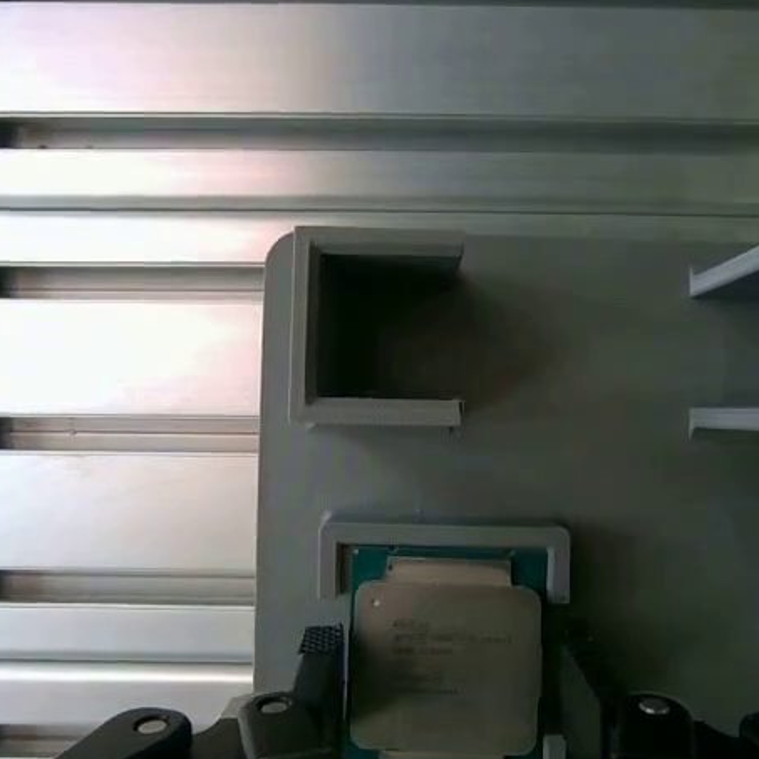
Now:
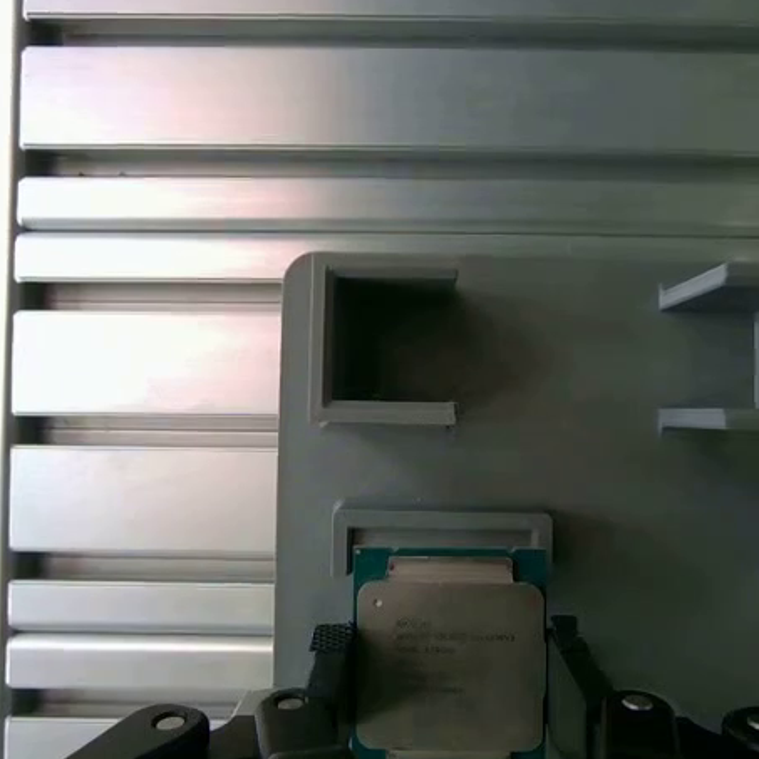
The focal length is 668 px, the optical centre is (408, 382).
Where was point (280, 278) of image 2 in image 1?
[262, 262]
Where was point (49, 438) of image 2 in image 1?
[7, 442]
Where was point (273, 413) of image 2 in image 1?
[255, 412]
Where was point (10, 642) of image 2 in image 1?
out of view
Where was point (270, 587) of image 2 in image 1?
[250, 609]
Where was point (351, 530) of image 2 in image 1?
[340, 546]
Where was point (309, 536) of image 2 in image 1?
[295, 553]
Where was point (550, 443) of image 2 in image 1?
[567, 447]
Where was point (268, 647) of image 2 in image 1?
[248, 676]
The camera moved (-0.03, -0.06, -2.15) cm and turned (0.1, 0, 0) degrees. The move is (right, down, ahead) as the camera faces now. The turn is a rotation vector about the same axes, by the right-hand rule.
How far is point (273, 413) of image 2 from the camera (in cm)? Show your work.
Match in image 1: (255, 412)
Lens distortion: small
Corrected for the turn = (255, 412) rotated by (-0.1, 0, 0) degrees = (255, 413)
Parallax in x = 255 − 273 = -18 px
Pixels from centre = 255 − 408 = -153 px
Depth = (focal length × move right − pixels from centre × move ahead) ÷ parallax = (668 × (-0.03) − (-153) × (-2.15)) ÷ (-18) = (-20.04 − 328.95) ÷ (-18) = -348.99 ÷ (-18) = 19.4 cm
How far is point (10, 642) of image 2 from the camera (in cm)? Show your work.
Match in image 1: out of view, so can't triangulate
Depth ≈ 19.3 cm
